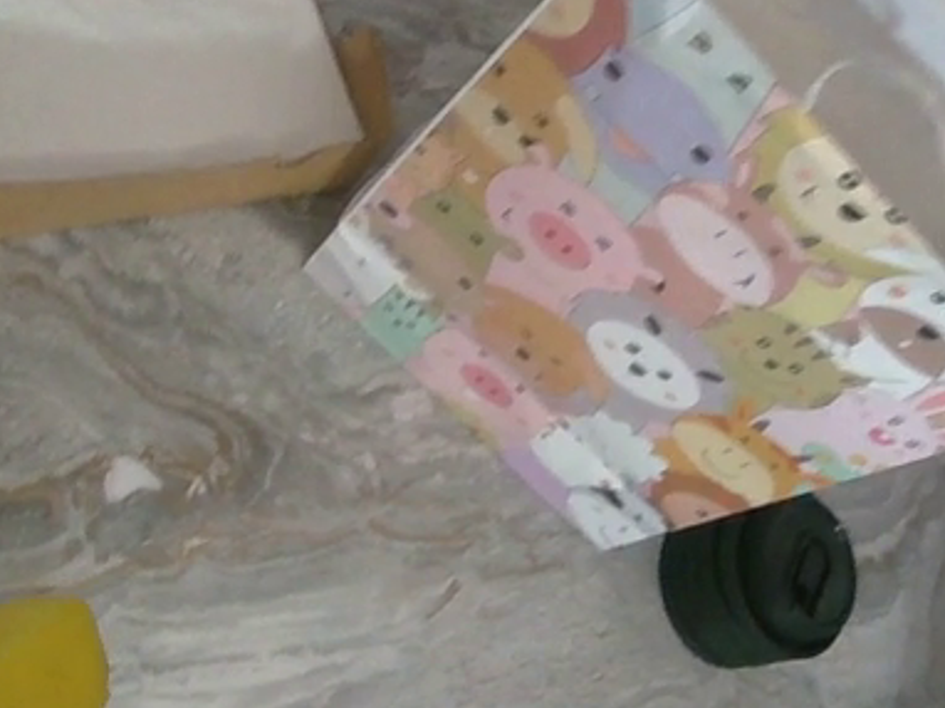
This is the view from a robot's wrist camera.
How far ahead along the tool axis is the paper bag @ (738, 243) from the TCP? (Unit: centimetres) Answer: About 22.0 cm along the axis.
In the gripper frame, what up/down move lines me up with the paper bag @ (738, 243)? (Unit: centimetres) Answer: Shift 5.0 cm down.
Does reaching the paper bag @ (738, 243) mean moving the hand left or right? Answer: Right, as far as I can tell.
